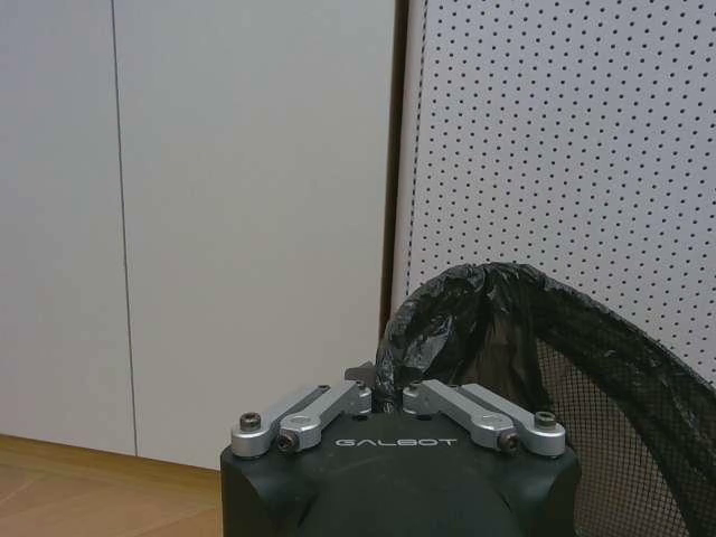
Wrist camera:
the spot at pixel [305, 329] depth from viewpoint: 63.7 cm
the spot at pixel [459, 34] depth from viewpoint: 54.4 cm
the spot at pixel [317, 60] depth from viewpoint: 57.1 cm
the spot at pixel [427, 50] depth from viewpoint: 55.5 cm
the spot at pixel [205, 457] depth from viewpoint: 70.9 cm
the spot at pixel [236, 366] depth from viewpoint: 66.8 cm
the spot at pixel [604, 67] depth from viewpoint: 51.9 cm
